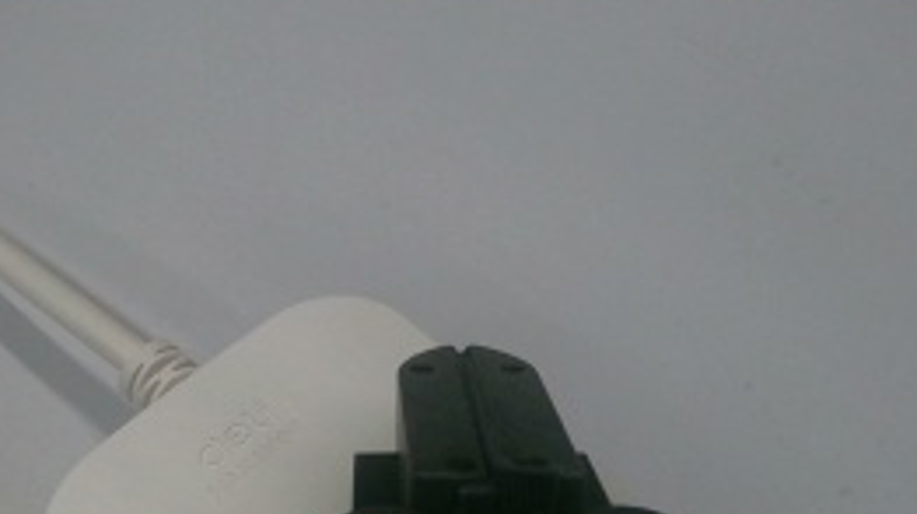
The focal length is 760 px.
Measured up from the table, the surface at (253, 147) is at 0.0in.
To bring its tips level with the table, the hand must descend 1.3in.
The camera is 5.2in above the table.
